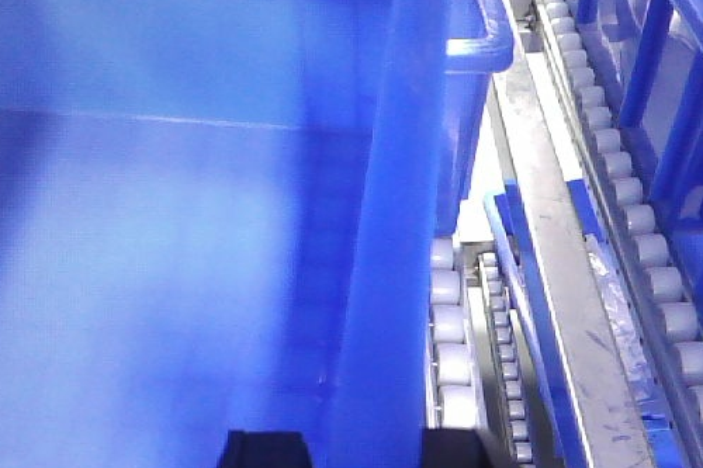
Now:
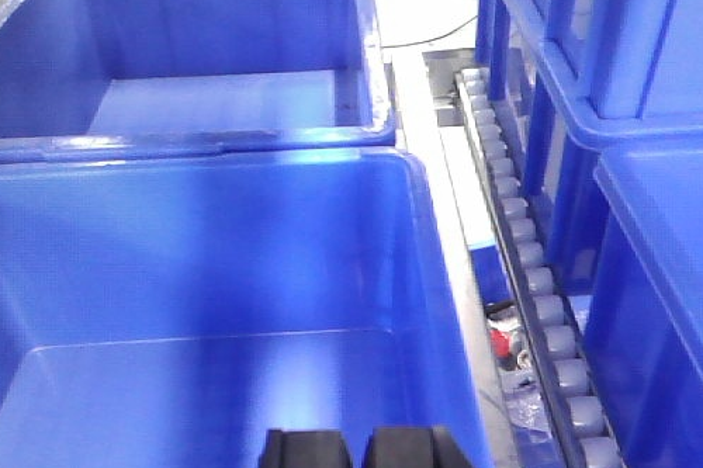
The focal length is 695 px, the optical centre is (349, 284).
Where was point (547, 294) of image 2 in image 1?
[648, 233]
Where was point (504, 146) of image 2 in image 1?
[592, 74]
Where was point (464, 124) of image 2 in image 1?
[544, 50]
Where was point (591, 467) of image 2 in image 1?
out of view
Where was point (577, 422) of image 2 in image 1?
[687, 369]
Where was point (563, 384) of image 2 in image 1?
[669, 328]
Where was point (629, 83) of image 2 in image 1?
out of view
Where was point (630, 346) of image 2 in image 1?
out of view
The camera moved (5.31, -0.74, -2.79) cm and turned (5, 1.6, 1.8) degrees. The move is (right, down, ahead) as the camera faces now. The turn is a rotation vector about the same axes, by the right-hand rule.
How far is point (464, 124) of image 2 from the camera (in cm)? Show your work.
Same point in image 1: (544, 50)
Lens distortion: small
Corrected for the turn = (544, 50) rotated by (-5, -1.6, -1.8) degrees = (512, 112)
Disparity in x = 512 - 464 = 48 px
Pixels from centre = 512 - 349 = 163 px
Depth = (focal length × move right - pixels from centre × move ahead) / disparity = (695 × 5.31 - 163 × (-2.79)) / 48 = (3690.45 - (-454.77)) / 48 = 4145.22 / 48 = 86.4 cm
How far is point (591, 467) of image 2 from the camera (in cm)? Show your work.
Same point in image 1: out of view, so can't triangulate
Depth ≈ 47.2 cm
